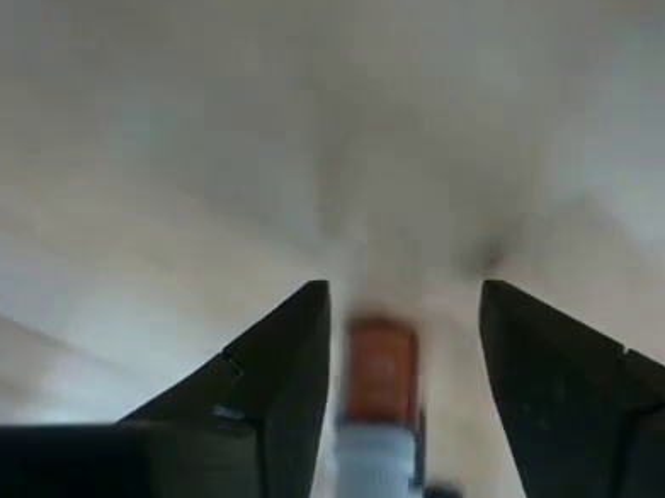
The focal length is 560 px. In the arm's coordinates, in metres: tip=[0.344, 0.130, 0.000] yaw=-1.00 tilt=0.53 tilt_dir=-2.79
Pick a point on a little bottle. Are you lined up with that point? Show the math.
Little bottle: pixel (380, 398)
Going straight down, the gripper lands at: (421, 281)
Error right in the picture ≈ -0.006 m
Error up in the picture ≈ -0.017 m
Picture right, in the arm's axes = (cos(yaw), sin(yaw)) = (cos(-1.00), sin(-1.00)) = (0.540, -0.841)
Picture up, in the arm's axes = (-sin(yaw), cos(yaw)) = (0.841, 0.540)
Move = error right · picture right + error up · picture up = -0.006 · (0.540, -0.841) + (-0.017) · (0.841, 0.540) = (-0.018, -0.004) m
Goal = tip + move = (0.344, 0.130) + (-0.018, -0.004) = (0.326, 0.126) m
Length of the move = √((-0.018)² + (-0.004)²) = 0.018 m
Lined up (within 0.02 m)? 0.018 < 0.02, so yes
